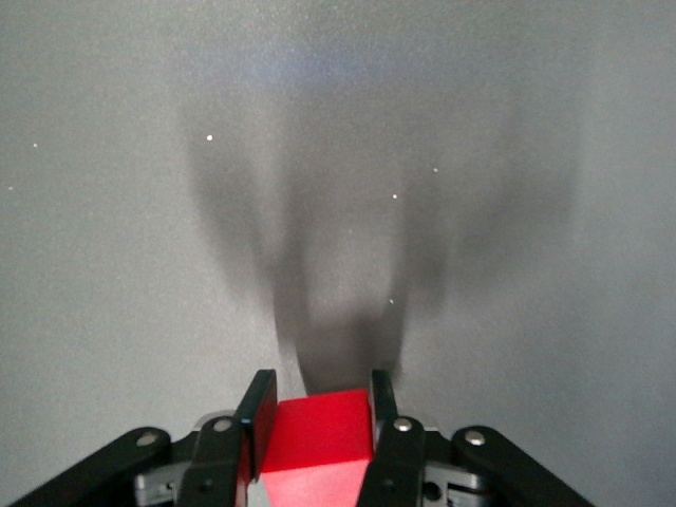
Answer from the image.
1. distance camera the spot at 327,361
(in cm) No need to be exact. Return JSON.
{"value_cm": 17}
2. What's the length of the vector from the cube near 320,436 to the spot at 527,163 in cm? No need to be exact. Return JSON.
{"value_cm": 12}
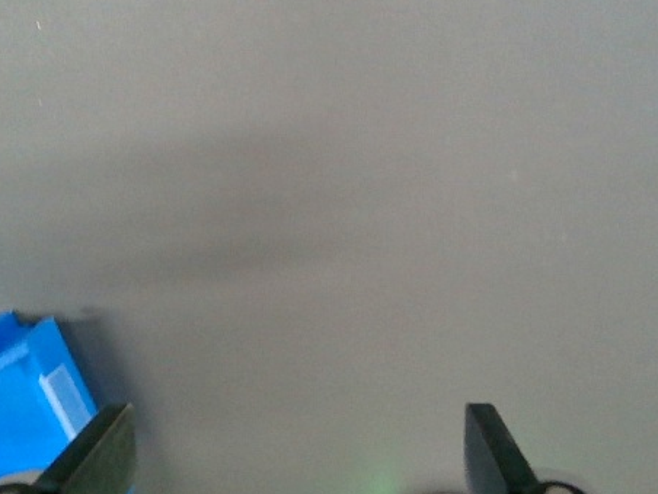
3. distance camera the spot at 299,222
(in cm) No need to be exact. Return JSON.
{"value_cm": 57}
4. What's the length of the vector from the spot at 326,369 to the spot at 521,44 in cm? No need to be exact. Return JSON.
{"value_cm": 39}
